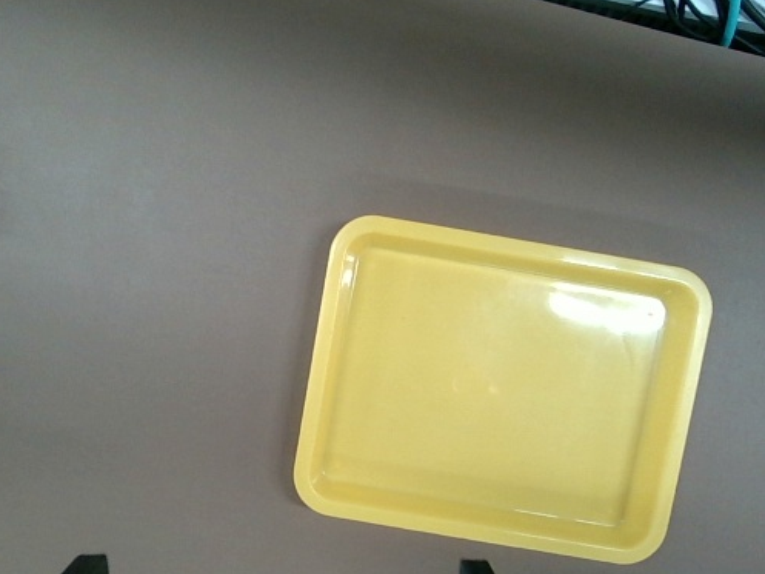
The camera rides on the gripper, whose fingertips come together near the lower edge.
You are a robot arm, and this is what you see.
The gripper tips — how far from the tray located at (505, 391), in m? 0.415
